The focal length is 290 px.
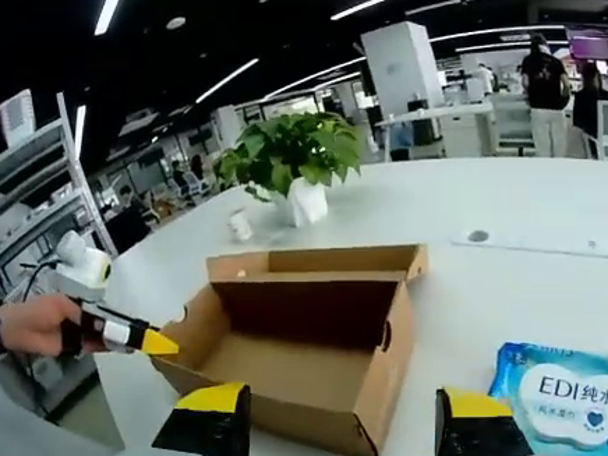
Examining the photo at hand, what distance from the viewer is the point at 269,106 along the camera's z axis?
6055 mm

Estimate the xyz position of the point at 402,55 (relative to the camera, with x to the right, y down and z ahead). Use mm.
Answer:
(1702, -3281, 4611)

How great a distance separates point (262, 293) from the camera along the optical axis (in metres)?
0.389

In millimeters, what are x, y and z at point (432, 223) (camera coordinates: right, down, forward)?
(259, -11, 556)

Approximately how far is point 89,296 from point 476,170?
964mm

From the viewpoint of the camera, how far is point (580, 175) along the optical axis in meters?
0.526

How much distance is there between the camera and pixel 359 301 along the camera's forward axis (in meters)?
0.315

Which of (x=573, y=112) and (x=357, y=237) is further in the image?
(x=573, y=112)

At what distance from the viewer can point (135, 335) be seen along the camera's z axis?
286mm

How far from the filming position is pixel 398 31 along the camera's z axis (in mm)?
4416

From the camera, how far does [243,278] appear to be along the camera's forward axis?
0.409 meters

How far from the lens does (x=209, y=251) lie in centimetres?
85.7

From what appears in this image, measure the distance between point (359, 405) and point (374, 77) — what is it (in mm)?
6003

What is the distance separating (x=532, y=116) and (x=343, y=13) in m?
3.128

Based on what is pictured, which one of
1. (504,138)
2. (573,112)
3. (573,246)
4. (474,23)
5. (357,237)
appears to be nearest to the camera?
(573,246)

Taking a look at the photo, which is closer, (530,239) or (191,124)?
(530,239)

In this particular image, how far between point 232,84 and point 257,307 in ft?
21.656

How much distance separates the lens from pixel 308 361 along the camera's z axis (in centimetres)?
33.3

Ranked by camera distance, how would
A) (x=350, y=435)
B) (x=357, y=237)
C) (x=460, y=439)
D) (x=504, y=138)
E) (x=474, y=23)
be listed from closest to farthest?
(x=460, y=439) < (x=350, y=435) < (x=357, y=237) < (x=504, y=138) < (x=474, y=23)

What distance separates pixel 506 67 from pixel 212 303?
685.1 cm

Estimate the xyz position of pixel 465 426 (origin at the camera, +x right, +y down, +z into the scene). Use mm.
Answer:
(47, 60, 64)

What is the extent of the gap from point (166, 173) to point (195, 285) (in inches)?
238.73

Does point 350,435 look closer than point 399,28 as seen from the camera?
Yes
